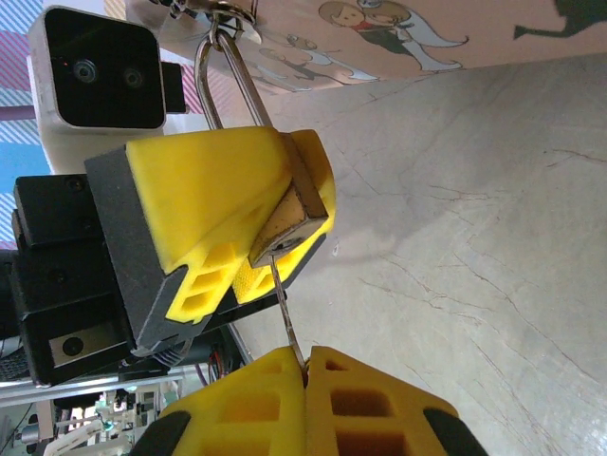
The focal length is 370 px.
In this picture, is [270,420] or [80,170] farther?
[80,170]

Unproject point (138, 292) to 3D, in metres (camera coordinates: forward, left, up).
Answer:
(0.097, 0.042, -0.016)

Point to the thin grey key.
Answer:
(286, 318)

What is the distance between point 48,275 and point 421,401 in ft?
0.379

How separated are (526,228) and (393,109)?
91 millimetres

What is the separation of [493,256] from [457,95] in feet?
0.215

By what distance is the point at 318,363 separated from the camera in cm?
8.1

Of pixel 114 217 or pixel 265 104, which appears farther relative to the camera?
pixel 265 104

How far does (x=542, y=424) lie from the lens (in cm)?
11.8

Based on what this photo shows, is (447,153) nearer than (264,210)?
No

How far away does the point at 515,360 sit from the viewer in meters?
0.126

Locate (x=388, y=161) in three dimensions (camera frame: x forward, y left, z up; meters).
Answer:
(0.189, -0.045, 0.034)

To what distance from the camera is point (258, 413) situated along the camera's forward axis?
0.072 m

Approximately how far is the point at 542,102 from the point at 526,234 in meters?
0.043

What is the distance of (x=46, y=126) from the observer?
0.139 meters

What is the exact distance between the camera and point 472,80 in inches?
5.61

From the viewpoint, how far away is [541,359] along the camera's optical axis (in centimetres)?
11.8

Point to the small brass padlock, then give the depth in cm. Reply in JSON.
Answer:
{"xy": [296, 214], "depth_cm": 8.9}

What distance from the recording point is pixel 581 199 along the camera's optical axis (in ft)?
0.354
